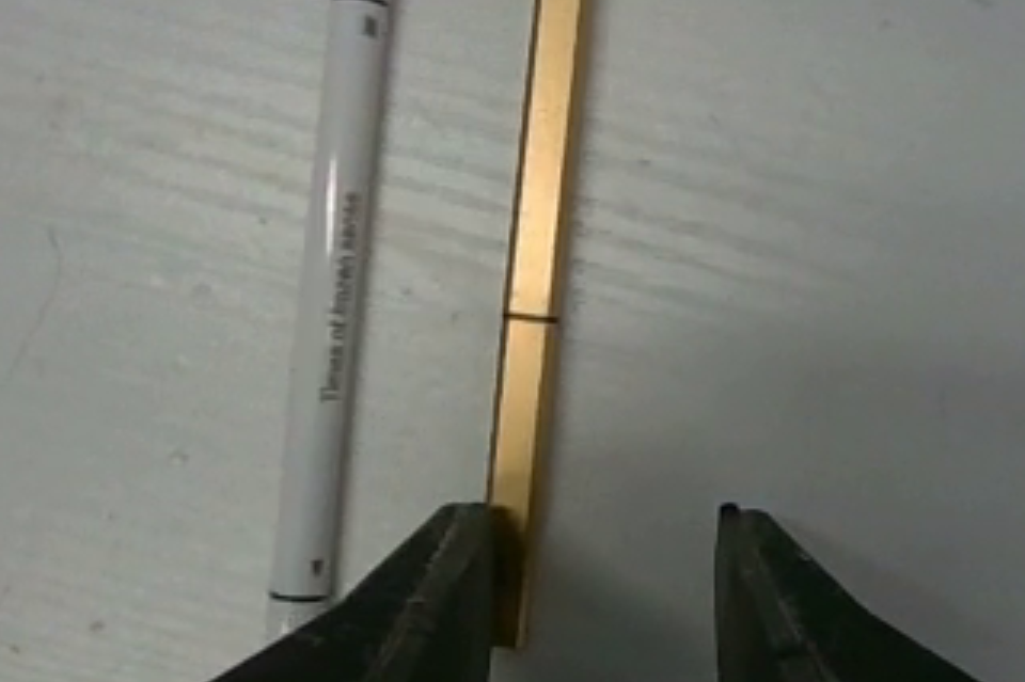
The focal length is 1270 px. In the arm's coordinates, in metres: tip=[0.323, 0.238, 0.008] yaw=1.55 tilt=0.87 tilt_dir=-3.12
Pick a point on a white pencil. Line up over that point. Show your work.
White pencil: at (360, 14)
Where the gripper would land: (603, 531)
Gap right in the image ≈ -0.029 m
Gap up in the image ≈ 0.064 m
Image right, in the arm's axes = (cos(yaw), sin(yaw)) = (cos(1.55), sin(1.55)) = (0.021, 1.000)
Image up, in the arm's axes = (-sin(yaw), cos(yaw)) = (-1.000, 0.021)
Move = gap right * image right + gap up * image up = -0.029 * (0.021, 1.000) + 0.064 * (-1.000, 0.021) = (-0.065, -0.028) m
Target = tip + move = (0.323, 0.238) + (-0.065, -0.028) = (0.258, 0.210) m
Length of the move = sqrt((-0.065)^2 + (-0.028)^2) = 0.071 m
Lined up to begin with (within 0.02 m)? 0.071 >= 0.02, so no
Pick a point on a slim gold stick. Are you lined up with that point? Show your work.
Slim gold stick: at (523, 421)
Where the gripper would land: (603, 531)
Gap right in the image ≈ -0.009 m
Gap up in the image ≈ 0.014 m
Image right, in the arm's axes = (cos(yaw), sin(yaw)) = (cos(1.55), sin(1.55)) = (0.021, 1.000)
Image up, in the arm's axes = (-sin(yaw), cos(yaw)) = (-1.000, 0.021)
Move = gap right * image right + gap up * image up = -0.009 * (0.021, 1.000) + 0.014 * (-1.000, 0.021) = (-0.014, -0.009) m
Target = tip + move = (0.323, 0.238) + (-0.014, -0.009) = (0.309, 0.229) m
Length of the move = sqrt((-0.014)^2 + (-0.009)^2) = 0.017 m
Lined up (within 0.02 m)? 0.017 < 0.02, so yes
